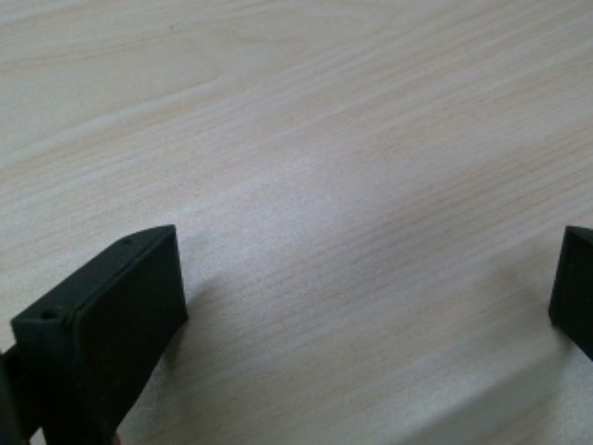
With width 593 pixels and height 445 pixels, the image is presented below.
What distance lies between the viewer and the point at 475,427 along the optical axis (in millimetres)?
91

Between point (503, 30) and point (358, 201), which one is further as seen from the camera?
point (503, 30)

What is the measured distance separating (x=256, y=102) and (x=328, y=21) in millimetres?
44

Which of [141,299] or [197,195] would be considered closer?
[141,299]

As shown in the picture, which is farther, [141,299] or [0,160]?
[0,160]

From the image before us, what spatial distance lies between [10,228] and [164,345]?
0.069 metres

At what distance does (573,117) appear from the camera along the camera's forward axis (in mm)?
124

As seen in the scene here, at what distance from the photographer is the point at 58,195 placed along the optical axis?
0.406ft

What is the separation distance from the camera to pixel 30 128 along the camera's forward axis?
135 mm

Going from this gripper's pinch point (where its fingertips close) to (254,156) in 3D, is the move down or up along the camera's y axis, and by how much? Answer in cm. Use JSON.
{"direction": "up", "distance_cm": 2.7}

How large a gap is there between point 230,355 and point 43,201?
0.240 feet

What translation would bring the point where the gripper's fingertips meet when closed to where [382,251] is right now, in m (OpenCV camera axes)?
(0.004, 0.002, -0.001)

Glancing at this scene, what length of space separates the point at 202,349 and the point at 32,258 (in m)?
0.055

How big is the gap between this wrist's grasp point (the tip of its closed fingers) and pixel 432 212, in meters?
0.022

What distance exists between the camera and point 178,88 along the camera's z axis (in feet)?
0.452

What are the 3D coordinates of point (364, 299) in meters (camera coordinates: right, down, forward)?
(0.018, 0.020, 0.105)

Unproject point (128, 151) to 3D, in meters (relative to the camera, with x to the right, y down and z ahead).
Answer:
(-0.052, -0.022, 0.129)

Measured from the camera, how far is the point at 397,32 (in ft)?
0.465

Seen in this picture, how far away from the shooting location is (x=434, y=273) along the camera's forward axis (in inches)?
4.19

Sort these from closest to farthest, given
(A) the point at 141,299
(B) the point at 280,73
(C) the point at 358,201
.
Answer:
(A) the point at 141,299 < (C) the point at 358,201 < (B) the point at 280,73

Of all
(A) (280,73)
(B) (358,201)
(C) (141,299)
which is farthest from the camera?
(A) (280,73)

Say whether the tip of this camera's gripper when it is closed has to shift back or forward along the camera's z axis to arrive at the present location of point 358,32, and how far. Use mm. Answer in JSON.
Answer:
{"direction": "forward", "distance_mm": 31}

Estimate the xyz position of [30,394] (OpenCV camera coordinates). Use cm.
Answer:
(-4.0, 2.6, 6.3)

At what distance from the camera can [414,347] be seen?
9.9 centimetres

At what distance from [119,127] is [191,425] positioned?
0.303 feet

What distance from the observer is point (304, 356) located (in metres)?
0.100

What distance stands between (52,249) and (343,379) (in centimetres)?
8.7
